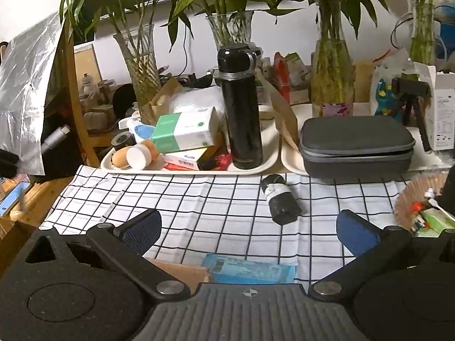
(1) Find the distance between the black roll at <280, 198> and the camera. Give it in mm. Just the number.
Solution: 416
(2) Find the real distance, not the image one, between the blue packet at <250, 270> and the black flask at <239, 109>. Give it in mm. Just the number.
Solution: 275
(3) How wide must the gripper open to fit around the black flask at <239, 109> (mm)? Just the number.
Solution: 60
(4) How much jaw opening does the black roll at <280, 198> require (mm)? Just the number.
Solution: 46
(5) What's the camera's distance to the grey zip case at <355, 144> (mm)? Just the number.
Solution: 423
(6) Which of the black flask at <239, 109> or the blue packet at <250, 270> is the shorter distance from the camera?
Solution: blue packet
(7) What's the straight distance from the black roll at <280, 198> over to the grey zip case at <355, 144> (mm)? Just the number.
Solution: 153
